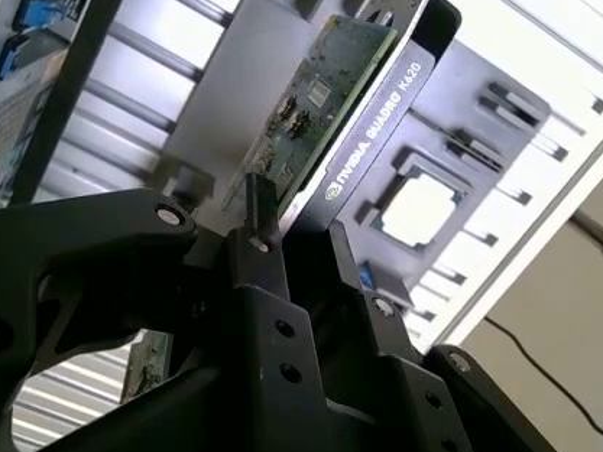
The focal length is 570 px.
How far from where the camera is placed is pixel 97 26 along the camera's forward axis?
13.06 inches

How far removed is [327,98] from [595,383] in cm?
183.4

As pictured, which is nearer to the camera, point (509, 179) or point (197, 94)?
point (197, 94)

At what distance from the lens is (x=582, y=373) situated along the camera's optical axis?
5.490 feet

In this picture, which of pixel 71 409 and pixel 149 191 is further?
pixel 71 409

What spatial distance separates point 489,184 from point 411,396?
0.35 meters

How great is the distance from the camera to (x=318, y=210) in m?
0.14

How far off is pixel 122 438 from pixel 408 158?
0.34 meters

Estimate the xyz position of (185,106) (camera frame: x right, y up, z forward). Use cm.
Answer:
(-7.6, 7.9, 37.3)

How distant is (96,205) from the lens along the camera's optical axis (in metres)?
0.10

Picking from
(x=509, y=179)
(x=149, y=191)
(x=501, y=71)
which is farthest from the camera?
(x=509, y=179)

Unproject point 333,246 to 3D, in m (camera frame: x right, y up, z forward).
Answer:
(0.008, -0.005, 0.140)

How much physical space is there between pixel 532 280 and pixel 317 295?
1.50 metres

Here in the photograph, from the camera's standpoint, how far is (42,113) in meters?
0.35

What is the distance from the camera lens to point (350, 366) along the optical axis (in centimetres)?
10.9

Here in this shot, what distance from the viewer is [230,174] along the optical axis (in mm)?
394

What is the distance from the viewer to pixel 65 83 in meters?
0.34

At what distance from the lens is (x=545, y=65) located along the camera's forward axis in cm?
39.4

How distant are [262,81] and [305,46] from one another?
3.5cm

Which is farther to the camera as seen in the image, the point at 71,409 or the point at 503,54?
the point at 71,409

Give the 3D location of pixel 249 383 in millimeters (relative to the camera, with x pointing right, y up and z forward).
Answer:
(-7, -21, 75)

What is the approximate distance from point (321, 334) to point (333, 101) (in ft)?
0.19

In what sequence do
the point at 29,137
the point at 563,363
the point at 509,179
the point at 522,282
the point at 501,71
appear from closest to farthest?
the point at 29,137 < the point at 501,71 < the point at 509,179 < the point at 522,282 < the point at 563,363
